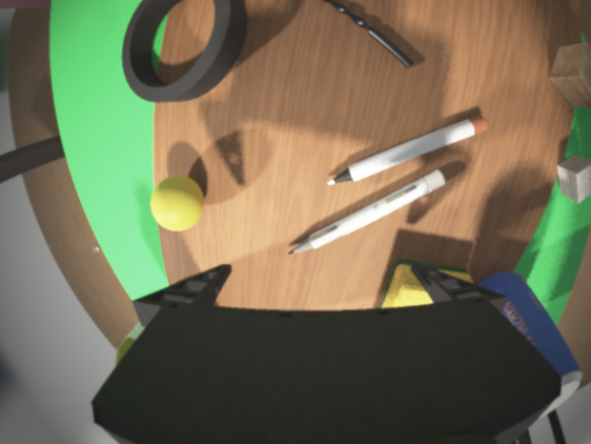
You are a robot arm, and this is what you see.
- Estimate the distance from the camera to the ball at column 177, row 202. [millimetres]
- 145 mm.
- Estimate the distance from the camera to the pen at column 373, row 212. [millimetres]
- 142 mm.
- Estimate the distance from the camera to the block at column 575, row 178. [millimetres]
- 81 mm.
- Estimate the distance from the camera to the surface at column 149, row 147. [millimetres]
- 176 mm.
